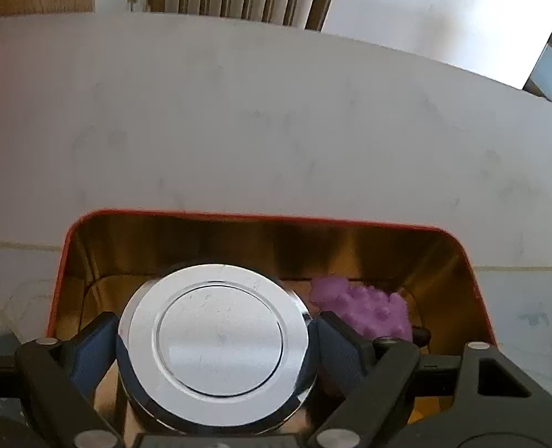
How much farther than the round chrome disc @ x=216, y=344 is pixel x=534, y=214 from the camera? (Unit: cm) 19.6 cm
How much farther than pixel x=384, y=311 is pixel x=341, y=139 from the camera? (Unit: cm) 15.5 cm
How much farther than pixel x=68, y=252 is pixel x=547, y=220 from the camera? (Unit: cm) 19.1 cm
Check whether the distance from the camera to pixel x=440, y=188 exceeds 60 cm. Answer yes or no. No
Not the pixel distance, the real one: how far is pixel x=339, y=167 from the round chrome disc @ x=216, y=344? (Unit: cm) 19.7 cm
At what distance from the camera does pixel x=339, y=167 appear? (Unit: cm) 30.2 cm
So how far is pixel x=534, y=214 from pixel x=384, y=311? (Unit: cm) 26.0 cm
